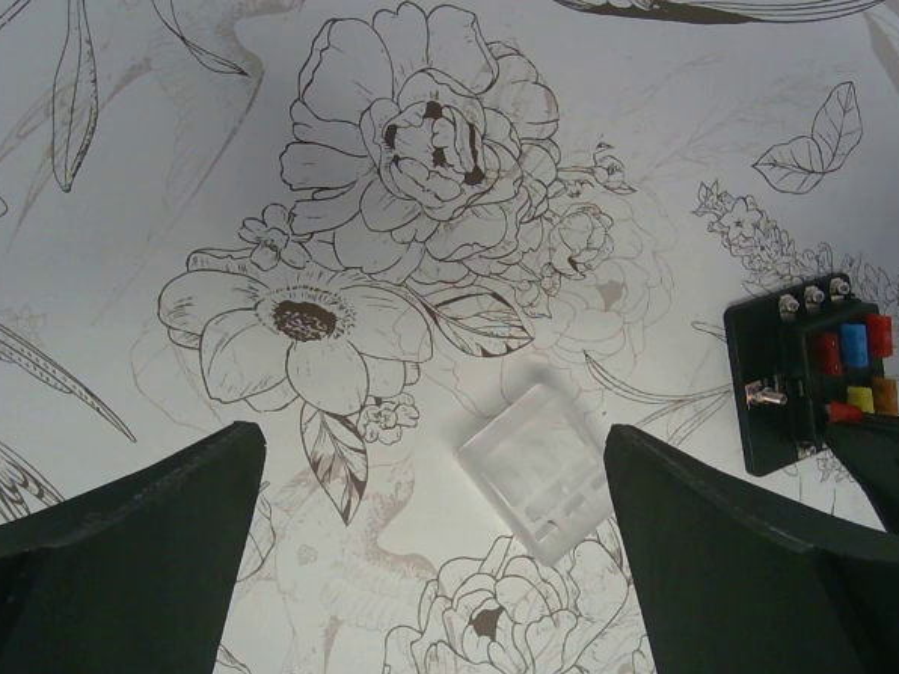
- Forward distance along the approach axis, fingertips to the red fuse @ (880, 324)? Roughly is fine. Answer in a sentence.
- The along-axis distance from the fingertips to the red fuse @ (880, 324) works out to 100 millimeters.
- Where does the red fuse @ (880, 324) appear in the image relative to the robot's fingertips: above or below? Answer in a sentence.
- In the image, the red fuse @ (880, 324) is above the robot's fingertips.
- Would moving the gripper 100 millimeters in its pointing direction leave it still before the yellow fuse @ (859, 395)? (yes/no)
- No.
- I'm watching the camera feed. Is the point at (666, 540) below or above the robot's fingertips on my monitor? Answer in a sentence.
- The point at (666, 540) appears below the robot's fingertips in the photo.
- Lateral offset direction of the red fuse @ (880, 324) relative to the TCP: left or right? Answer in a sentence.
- For alignment with the red fuse @ (880, 324), the direction of travel is right.
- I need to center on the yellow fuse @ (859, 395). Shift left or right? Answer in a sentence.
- In the photo, the yellow fuse @ (859, 395) is found to the right of the gripper.
